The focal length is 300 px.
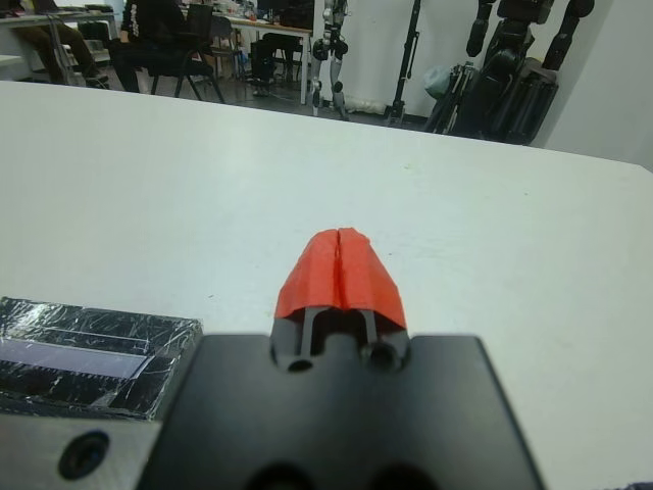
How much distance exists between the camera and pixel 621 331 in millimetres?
223

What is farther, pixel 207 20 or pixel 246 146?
pixel 207 20

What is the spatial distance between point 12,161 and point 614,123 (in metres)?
2.38

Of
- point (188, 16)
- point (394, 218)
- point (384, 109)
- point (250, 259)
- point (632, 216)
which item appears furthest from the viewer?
point (384, 109)

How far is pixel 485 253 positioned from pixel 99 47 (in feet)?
12.40

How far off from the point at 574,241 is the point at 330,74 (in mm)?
2803

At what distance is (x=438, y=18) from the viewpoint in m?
2.48

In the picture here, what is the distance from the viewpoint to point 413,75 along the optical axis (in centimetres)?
275.2

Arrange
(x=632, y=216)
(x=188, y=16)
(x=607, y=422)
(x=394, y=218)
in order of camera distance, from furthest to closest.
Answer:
(x=188, y=16) > (x=632, y=216) > (x=394, y=218) > (x=607, y=422)

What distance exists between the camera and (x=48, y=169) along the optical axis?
31.9 cm

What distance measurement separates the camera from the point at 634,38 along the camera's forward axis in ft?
4.84

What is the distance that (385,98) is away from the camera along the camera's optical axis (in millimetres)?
2886

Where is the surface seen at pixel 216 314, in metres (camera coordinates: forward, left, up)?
(0.196, 0.077, -0.032)

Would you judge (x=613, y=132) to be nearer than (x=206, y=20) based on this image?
Yes

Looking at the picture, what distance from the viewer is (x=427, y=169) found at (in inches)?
17.09

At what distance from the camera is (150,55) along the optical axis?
1.97 metres

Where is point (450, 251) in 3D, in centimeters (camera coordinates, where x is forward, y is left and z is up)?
(28.0, -10.5, 1.2)

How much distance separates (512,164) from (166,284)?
521 millimetres

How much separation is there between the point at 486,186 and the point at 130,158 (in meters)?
0.45

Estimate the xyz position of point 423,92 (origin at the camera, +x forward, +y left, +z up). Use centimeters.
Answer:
(280.5, -80.8, 158.8)

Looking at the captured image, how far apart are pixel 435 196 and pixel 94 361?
0.35 meters

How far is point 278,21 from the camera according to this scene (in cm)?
274.4

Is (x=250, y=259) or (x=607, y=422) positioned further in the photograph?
(x=250, y=259)
